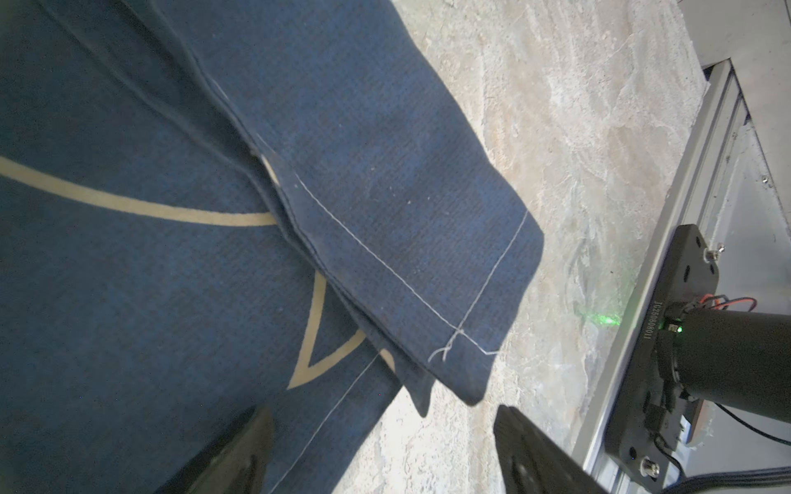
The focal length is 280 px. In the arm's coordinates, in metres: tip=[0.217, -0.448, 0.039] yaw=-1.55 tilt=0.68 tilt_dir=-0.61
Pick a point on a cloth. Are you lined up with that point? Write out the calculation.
Cloth: at (270, 234)
Where the gripper would land if it went straight down: (368, 385)
Gap right in the image ≈ -0.039 m
Gap up in the image ≈ 0.057 m
Image right, in the arm's axes = (cos(yaw), sin(yaw)) = (cos(-1.55), sin(-1.55)) = (0.021, -1.000)
Image up, in the arm's axes = (-sin(yaw), cos(yaw)) = (1.000, 0.021)
Move = gap right * image right + gap up * image up = -0.039 * (0.021, -1.000) + 0.057 * (1.000, 0.021) = (0.056, 0.040) m
New position = tip + move = (0.217, -0.448) + (0.056, 0.040) = (0.273, -0.408) m
Distance to move = sqrt(0.056^2 + 0.040^2) = 0.069 m
Lined up (within 0.02 m)? 0.069 >= 0.02, so no
